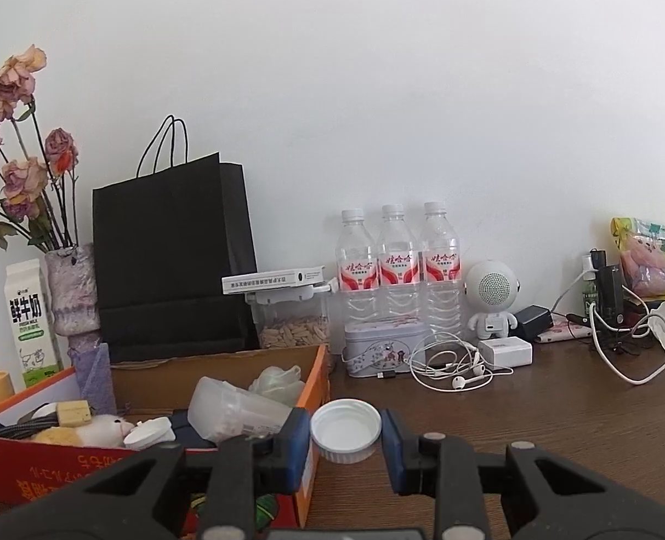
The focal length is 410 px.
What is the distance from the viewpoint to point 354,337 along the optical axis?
522 mm

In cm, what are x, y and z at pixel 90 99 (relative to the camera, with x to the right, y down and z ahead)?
(-49.8, -37.0, 68.6)

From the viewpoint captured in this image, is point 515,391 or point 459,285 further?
point 459,285

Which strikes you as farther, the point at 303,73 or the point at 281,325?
the point at 303,73

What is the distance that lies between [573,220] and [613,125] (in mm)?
218

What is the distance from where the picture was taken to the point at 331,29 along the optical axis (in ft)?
2.084

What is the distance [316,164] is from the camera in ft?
2.128

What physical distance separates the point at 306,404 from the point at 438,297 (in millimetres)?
384

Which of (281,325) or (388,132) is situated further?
(388,132)

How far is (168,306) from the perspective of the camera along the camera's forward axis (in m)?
0.572

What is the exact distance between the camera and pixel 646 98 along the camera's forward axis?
0.577 meters

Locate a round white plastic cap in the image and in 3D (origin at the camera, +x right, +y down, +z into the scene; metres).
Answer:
(345, 436), at (0.004, 0.051, 0.119)

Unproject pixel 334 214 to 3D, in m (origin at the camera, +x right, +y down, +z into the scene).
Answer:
(0.003, -0.089, 0.649)

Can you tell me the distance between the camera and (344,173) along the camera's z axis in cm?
64.5

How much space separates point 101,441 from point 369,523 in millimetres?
235

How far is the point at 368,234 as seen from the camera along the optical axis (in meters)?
0.623

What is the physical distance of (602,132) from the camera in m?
0.594

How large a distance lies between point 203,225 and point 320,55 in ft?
1.174
